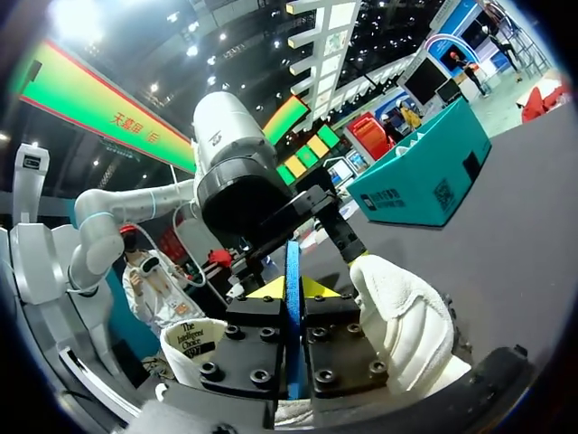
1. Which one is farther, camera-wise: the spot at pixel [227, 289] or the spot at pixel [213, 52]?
The spot at pixel [213, 52]
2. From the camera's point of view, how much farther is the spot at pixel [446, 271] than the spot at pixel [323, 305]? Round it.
0.1 metres
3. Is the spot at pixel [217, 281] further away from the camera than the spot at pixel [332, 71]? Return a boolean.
False
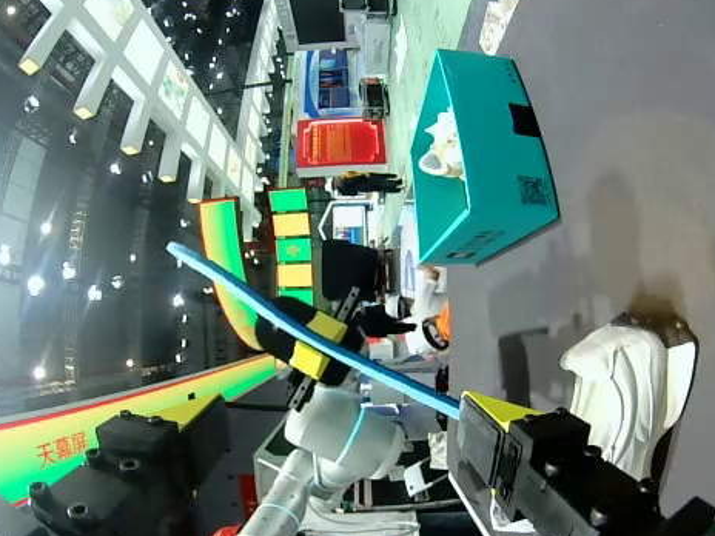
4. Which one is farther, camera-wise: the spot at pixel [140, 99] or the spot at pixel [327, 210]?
The spot at pixel [327, 210]
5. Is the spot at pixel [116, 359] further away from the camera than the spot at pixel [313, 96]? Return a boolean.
False
